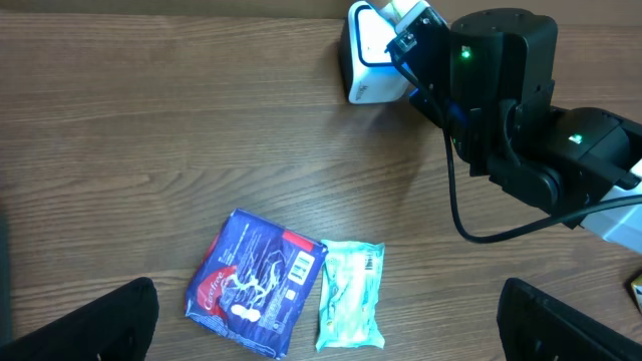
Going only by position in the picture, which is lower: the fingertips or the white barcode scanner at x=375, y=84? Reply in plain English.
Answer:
The fingertips are lower in the picture.
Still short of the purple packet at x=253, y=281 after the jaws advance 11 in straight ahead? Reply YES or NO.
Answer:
NO
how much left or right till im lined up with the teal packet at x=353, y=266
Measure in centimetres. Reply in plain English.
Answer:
Measured left/right from the fingertips, the teal packet at x=353, y=266 sits 3.8 cm to the right.
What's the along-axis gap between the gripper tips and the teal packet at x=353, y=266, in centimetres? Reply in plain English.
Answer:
Along the gripper's pointing direction, the teal packet at x=353, y=266 lies ahead of the fingertips by 24.3 cm.
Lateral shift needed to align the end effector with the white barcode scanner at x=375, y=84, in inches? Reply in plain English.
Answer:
Measured sideways from the fingers, the position of the white barcode scanner at x=375, y=84 is 2.9 in to the right.
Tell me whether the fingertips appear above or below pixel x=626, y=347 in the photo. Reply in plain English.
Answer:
The fingertips appear above pixel x=626, y=347 in the photo.
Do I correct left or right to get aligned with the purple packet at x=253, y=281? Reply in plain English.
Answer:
Compared with the jaws, the purple packet at x=253, y=281 is off to the left.
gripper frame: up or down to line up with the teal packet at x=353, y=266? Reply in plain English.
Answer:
For pointing at the teal packet at x=353, y=266, the required vertical shift in gripper coordinates is down.
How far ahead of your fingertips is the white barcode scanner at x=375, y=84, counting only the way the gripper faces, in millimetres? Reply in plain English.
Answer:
The approach-axis offset between the TCP and the white barcode scanner at x=375, y=84 is 405 mm.
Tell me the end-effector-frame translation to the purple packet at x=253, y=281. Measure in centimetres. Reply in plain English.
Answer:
Measured from the fingertips in the gripper frame, the purple packet at x=253, y=281 lies 7.3 cm to the left, 17.2 cm down and 19.0 cm forward.
